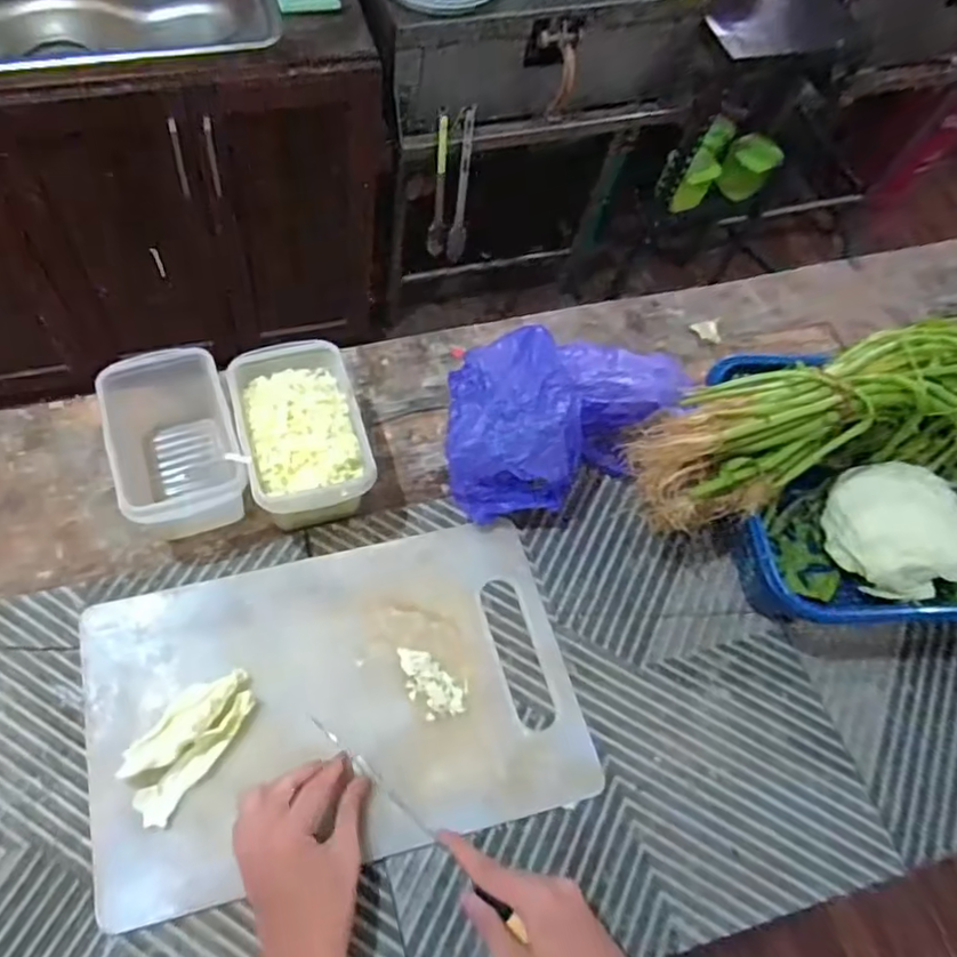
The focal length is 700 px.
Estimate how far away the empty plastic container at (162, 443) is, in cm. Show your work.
Edge pixels: (152, 352), (192, 536)
Actual size: about 17.5 cm
Apparent size = sqrt((192 - 152)^2 + (536 - 352)^2) = 188 px
Distance from the camera = focal length * actual size / apparent size = 700 * 17.5 / 188 = 65.2 cm
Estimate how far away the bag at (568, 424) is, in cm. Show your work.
Edge pixels: (449, 386), (691, 386)
Actual size: about 22.2 cm
Apparent size = 691 - 449 = 242 px
Distance from the camera = focal length * actual size / apparent size = 700 * 22.2 / 242 = 64.2 cm
